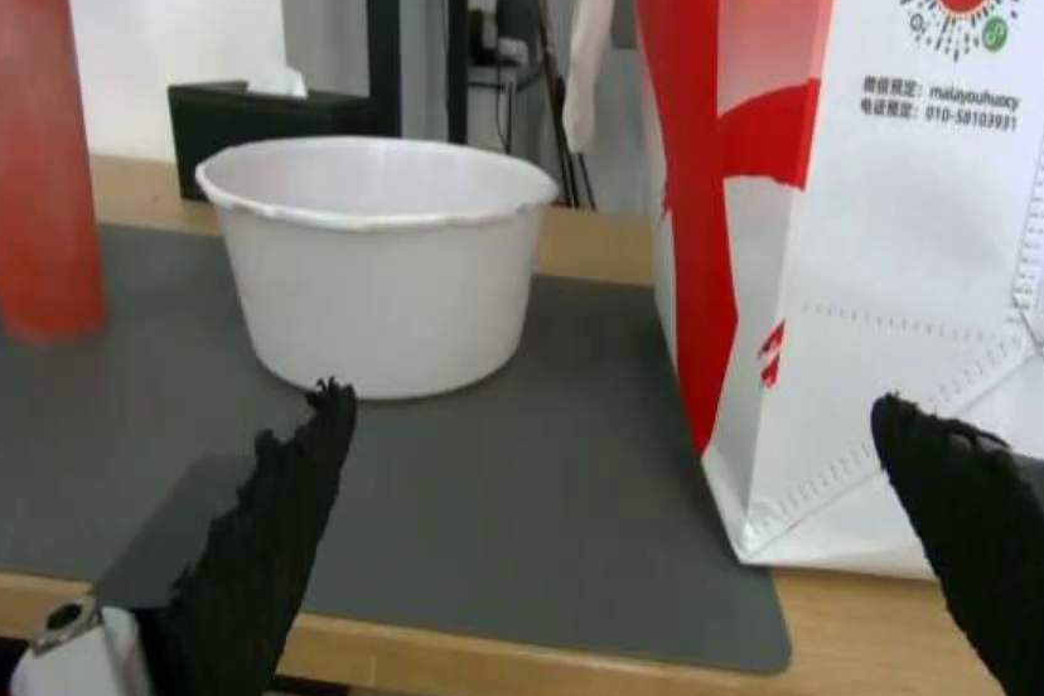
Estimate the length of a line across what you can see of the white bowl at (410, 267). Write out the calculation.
True size ≈ 18.4 cm
Opposite edges: (232, 267), (532, 267)
Size in the image = 532 − 232 = 300 px
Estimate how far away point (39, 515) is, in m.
0.285
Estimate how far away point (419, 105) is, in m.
1.301
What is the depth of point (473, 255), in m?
0.362
